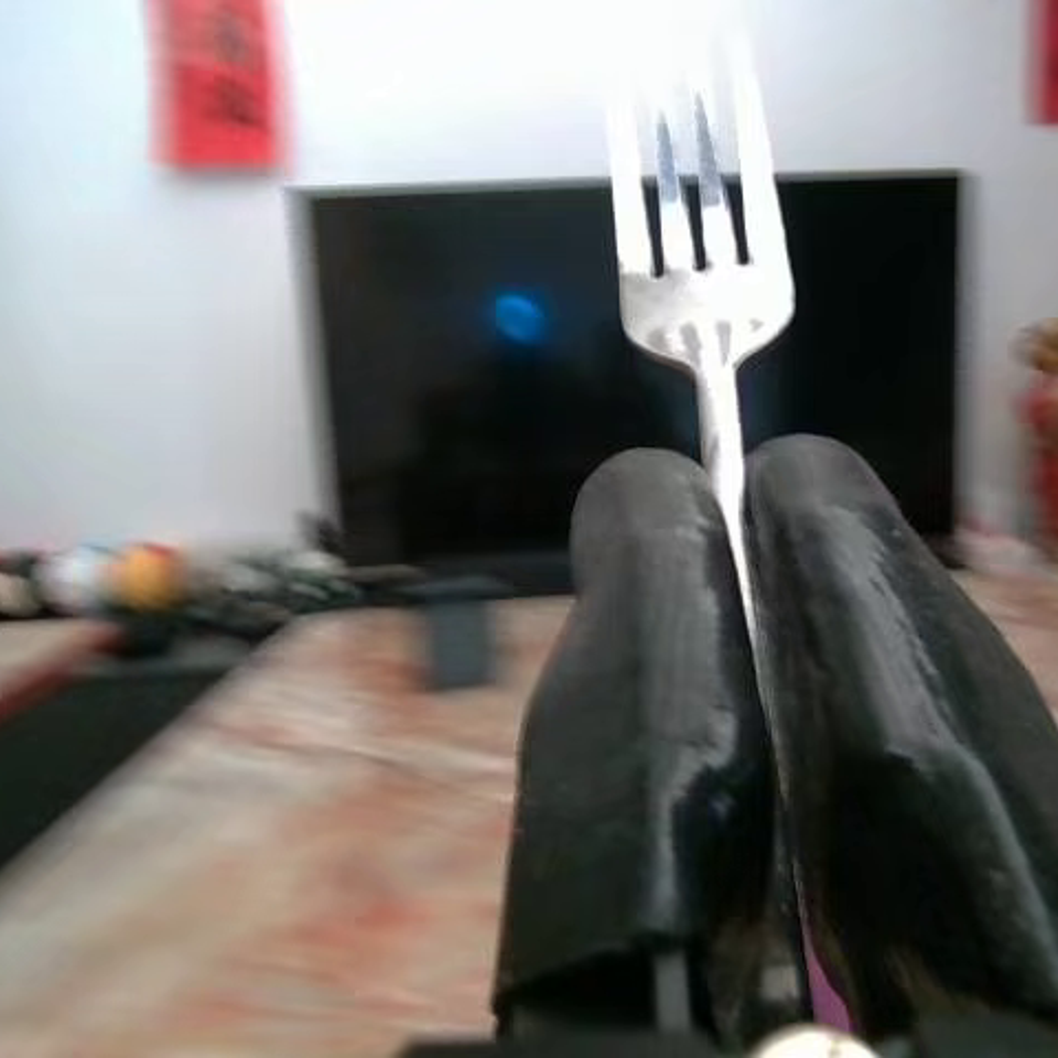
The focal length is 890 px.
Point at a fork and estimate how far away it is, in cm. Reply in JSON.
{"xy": [693, 318], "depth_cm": 11.8}
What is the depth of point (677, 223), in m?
0.122
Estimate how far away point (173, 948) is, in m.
0.366
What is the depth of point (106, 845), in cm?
44.8
